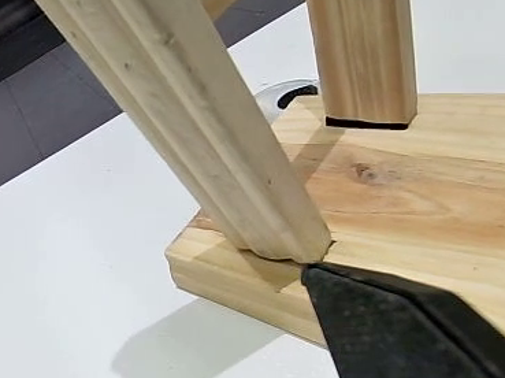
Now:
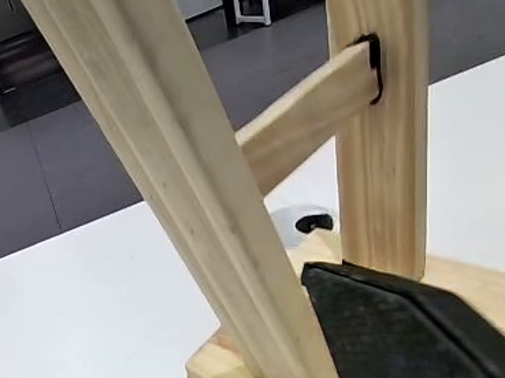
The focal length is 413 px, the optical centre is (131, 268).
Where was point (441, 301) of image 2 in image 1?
on the gripper
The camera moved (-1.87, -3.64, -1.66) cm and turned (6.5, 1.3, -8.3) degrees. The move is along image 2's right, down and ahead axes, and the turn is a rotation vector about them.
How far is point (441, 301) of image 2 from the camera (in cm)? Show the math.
In image 1: it moves with the camera, so can't triangulate
Depth by eye ≈ 6.3 cm
